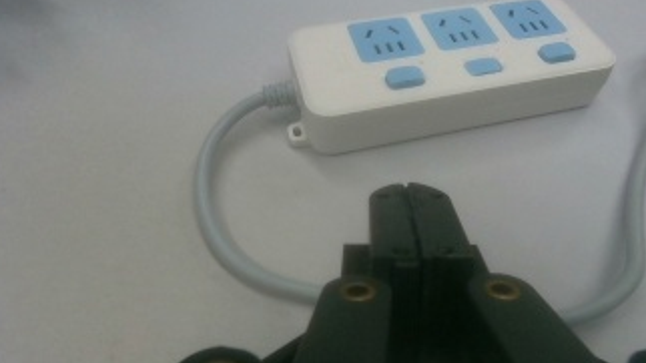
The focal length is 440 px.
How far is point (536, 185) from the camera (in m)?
0.216
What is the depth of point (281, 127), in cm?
23.4
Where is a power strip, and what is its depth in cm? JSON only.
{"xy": [422, 75], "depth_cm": 21.3}
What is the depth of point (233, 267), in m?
0.181
